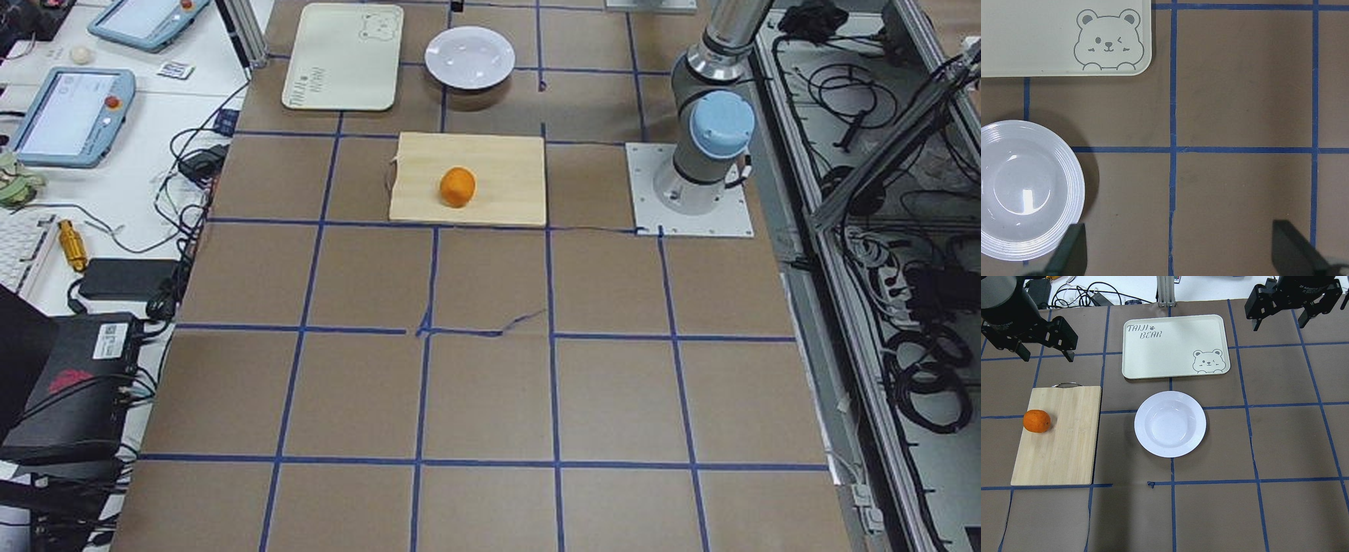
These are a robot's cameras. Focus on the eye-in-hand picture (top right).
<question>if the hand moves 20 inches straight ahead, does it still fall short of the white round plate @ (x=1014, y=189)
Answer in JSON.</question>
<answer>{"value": false}</answer>
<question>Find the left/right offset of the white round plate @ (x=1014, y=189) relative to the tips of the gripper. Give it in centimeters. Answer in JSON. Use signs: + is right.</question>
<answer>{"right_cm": -24.4}</answer>
